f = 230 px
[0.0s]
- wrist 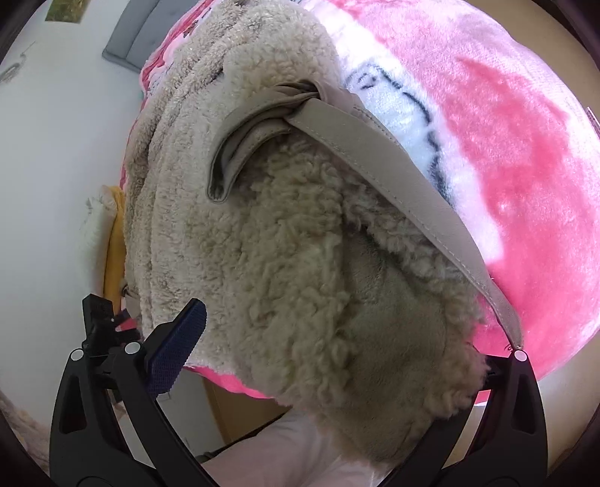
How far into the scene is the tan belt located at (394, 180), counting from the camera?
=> approx. 0.068 m
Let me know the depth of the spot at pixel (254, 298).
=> approx. 0.097 m
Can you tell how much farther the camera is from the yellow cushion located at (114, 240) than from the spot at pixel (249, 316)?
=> approx. 0.474 m
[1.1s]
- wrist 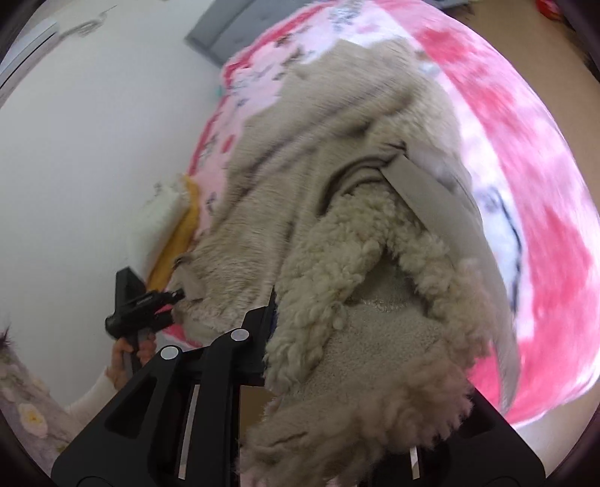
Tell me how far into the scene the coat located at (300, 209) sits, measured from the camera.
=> approx. 0.309 m
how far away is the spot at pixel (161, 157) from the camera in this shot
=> approx. 1.155 m
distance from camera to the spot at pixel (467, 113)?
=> approx. 0.221 m
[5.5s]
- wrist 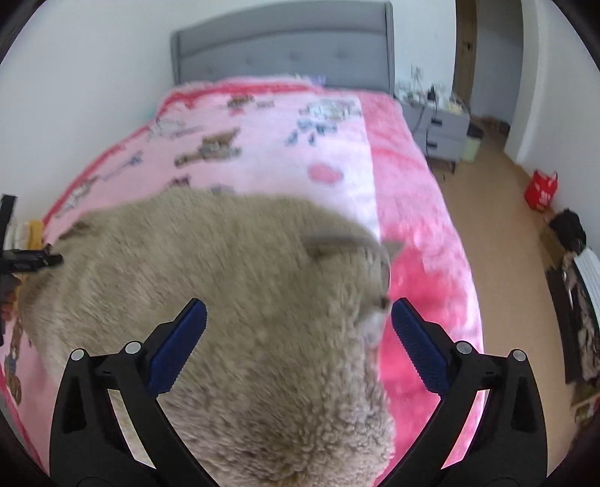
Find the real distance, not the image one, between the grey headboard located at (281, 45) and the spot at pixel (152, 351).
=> approx. 1.595 m
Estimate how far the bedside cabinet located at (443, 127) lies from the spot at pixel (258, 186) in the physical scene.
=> approx. 1.254 m
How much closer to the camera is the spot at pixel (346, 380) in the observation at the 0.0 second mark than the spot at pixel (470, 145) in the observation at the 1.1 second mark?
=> 0.141 m
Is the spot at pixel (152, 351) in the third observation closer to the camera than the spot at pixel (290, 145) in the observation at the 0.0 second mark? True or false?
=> true
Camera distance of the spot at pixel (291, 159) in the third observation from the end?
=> approx. 0.087 m
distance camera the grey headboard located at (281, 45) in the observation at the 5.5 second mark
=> approx. 1.067 m
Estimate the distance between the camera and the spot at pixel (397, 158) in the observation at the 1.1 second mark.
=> approx. 0.108 m
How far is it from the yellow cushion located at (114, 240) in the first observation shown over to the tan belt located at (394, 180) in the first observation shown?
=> approx. 0.809 m
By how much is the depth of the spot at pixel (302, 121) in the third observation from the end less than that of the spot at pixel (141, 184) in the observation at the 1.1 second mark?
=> 0.964 m
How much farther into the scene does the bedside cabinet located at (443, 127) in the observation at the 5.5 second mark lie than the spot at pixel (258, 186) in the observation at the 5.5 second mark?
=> approx. 0.637 m
